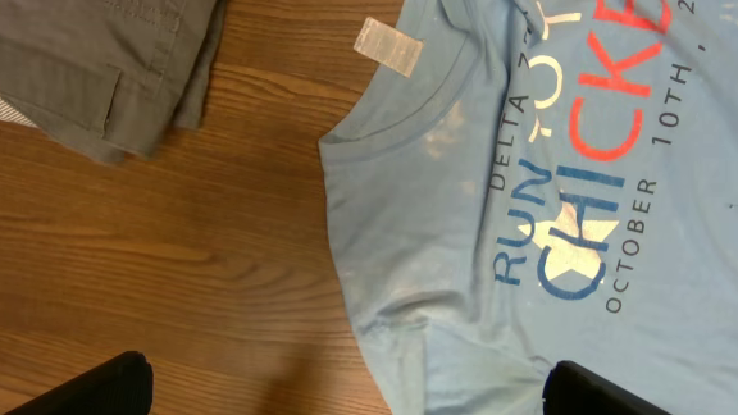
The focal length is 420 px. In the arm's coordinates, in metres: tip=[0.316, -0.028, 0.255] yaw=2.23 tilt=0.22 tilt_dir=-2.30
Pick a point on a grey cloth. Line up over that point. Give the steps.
Grey cloth: at (95, 62)
Spot straight below the gripper: (364, 196)
Gap right in the image ≈ -0.175 m
Gap up in the image ≈ 0.098 m
Image right, in the arm's axes = (cos(yaw), sin(yaw)) = (cos(2.23), sin(2.23)) = (-0.612, 0.790)
Image up, in the arm's axes = (-sin(yaw), cos(yaw)) = (-0.790, -0.612)
Move = gap right * image right + gap up * image up = -0.175 * (-0.612, 0.790) + 0.098 * (-0.790, -0.612) = (0.030, -0.198) m
New position = tip + move = (0.316, -0.028) + (0.030, -0.198) = (0.346, -0.226) m
Length of the move = sqrt(0.030^2 + (-0.198)^2) = 0.200 m
Lined up already (within 0.02 m)? 0.200 >= 0.02, so no
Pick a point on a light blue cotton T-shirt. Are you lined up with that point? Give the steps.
Light blue cotton T-shirt: at (542, 169)
Spot straight below the gripper: (364, 196)
Gap right in the image ≈ 0.144 m
Gap up in the image ≈ 0.025 m
Image right, in the arm's axes = (cos(yaw), sin(yaw)) = (cos(2.23), sin(2.23)) = (-0.612, 0.790)
Image up, in the arm's axes = (-sin(yaw), cos(yaw)) = (-0.790, -0.612)
Move = gap right * image right + gap up * image up = 0.144 * (-0.612, 0.790) + 0.025 * (-0.790, -0.612) = (-0.108, 0.098) m
New position = tip + move = (0.316, -0.028) + (-0.108, 0.098) = (0.208, 0.070) m
Length of the move = sqrt((-0.108)^2 + 0.098^2) = 0.146 m
Lined up (within 0.02 m)? 0.146 >= 0.02, so no
